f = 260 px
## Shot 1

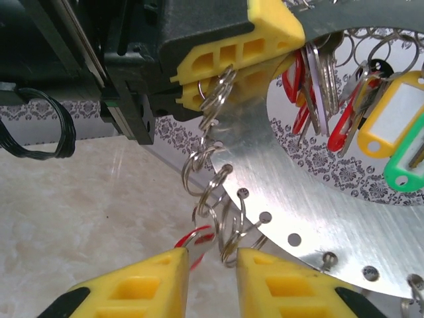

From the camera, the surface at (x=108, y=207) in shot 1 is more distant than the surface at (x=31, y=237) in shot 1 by one hundred twelve millimetres.
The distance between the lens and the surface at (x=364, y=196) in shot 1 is five hundred seven millimetres.
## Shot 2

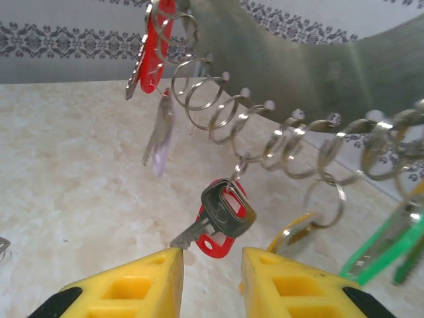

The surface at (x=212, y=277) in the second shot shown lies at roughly two hundred eighty-nine millimetres from the camera.
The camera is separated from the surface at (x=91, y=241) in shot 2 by two hundred ninety-one millimetres.
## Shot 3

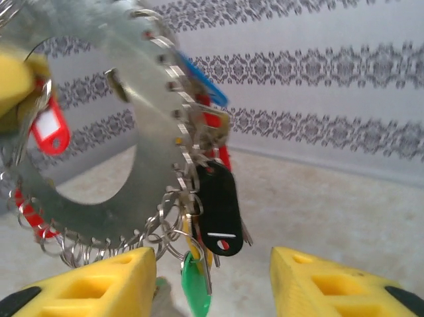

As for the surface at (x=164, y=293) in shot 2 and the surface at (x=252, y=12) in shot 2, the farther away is the surface at (x=252, y=12) in shot 2.
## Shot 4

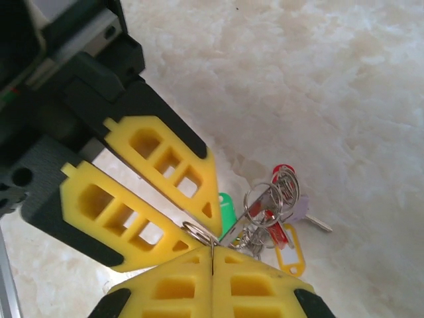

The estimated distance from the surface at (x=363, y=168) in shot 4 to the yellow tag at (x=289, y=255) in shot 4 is one hundred fourteen millimetres.
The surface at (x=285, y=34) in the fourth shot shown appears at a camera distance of three hundred sixty-two millimetres.
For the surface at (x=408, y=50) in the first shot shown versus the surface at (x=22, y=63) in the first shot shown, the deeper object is the surface at (x=408, y=50) in the first shot shown.
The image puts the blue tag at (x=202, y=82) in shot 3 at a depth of one hundred eighteen millimetres.
